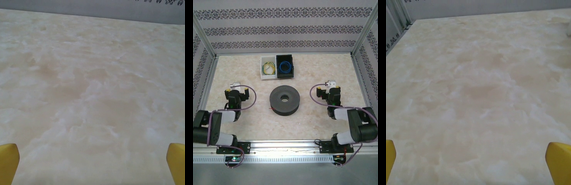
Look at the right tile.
1. Say how far the point at (522, 126) is from the bare counter at (475, 88).
8.6 cm
2. What's the range from the camera to the bare counter at (475, 88)?
23.1 cm
3. Which has the larger distance to the camera, the point at (435, 29) or the point at (418, 152)?
The point at (435, 29)
4. Which has the larger depth value, the point at (522, 126) or the point at (529, 92)?
The point at (529, 92)
5. If I'm looking through this camera, how far away is the point at (555, 39)?
29.4 cm
6. distance the point at (435, 29) and the point at (555, 39)
27.1 cm
7. Assess if the point at (527, 161) is at a larger distance from the camera than the point at (429, 56). Return a boolean.
False
